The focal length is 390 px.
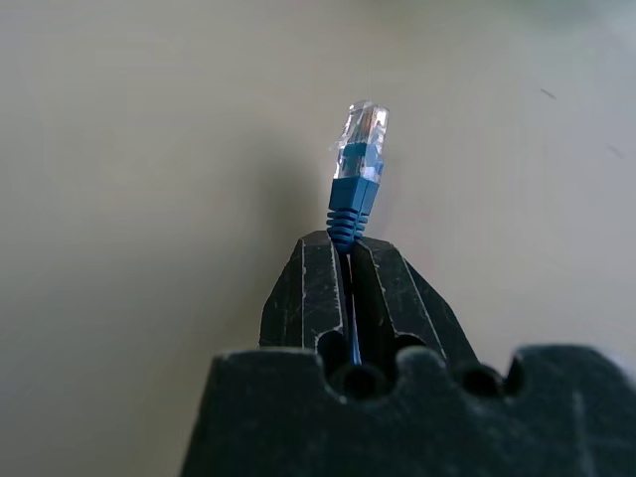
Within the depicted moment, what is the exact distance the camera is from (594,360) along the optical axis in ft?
0.20

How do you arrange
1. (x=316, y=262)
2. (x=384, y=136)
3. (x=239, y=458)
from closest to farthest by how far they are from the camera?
(x=239, y=458) < (x=316, y=262) < (x=384, y=136)

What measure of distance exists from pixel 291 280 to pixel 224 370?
0.02 m

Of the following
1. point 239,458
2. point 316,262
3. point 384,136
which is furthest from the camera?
point 384,136

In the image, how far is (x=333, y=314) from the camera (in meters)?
0.07

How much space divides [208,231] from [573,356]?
8.8 cm

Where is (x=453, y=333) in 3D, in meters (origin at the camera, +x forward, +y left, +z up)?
(0.065, -0.024, -0.016)

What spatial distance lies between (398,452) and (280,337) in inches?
0.95

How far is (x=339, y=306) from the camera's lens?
0.220 feet

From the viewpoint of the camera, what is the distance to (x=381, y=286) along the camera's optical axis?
0.07 meters

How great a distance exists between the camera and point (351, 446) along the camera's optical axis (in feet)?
0.16

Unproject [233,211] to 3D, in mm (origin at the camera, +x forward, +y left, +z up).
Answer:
(112, 22, 7)

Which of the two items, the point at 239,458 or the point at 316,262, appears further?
the point at 316,262

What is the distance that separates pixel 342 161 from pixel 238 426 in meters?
0.07

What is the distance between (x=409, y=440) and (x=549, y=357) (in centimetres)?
2.7

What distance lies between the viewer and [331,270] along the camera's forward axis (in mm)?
76

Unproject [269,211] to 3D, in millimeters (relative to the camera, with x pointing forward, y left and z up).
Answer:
(114, 12, 8)

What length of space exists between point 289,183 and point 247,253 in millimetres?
26

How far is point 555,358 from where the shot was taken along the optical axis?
0.197 ft

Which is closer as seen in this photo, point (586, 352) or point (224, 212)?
point (586, 352)

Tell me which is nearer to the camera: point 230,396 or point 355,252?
point 230,396

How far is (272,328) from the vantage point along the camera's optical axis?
66mm

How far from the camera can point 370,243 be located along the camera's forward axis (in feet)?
0.31
